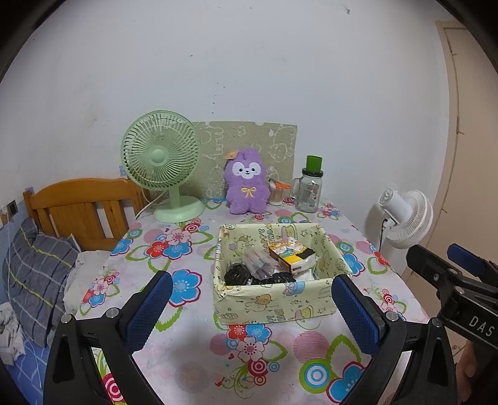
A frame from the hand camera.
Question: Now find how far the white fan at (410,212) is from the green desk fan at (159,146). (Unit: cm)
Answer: 94.3 cm

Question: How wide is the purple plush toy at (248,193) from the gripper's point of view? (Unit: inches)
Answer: It's about 4.9 in across.

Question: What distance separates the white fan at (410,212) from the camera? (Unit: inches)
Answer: I'd estimate 24.2 in.

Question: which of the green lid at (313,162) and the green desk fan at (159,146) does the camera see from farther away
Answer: The green lid, by depth.

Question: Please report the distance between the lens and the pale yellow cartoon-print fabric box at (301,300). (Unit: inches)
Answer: Around 9.4 in.

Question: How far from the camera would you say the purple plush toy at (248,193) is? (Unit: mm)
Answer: It's 579 mm away.

